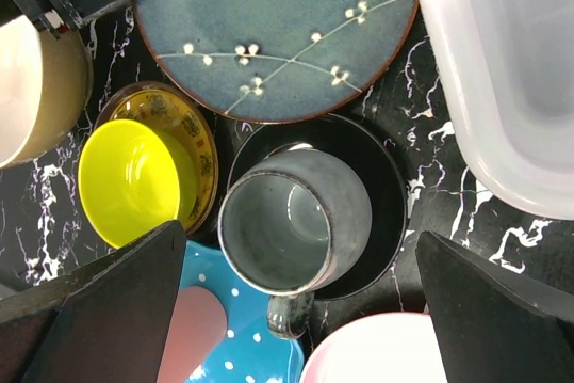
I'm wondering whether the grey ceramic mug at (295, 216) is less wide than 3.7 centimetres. no
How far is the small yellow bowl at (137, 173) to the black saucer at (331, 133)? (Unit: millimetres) 197 millimetres
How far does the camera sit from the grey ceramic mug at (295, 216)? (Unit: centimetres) 34.5 centimetres
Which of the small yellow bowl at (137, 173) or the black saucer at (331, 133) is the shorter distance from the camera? the black saucer
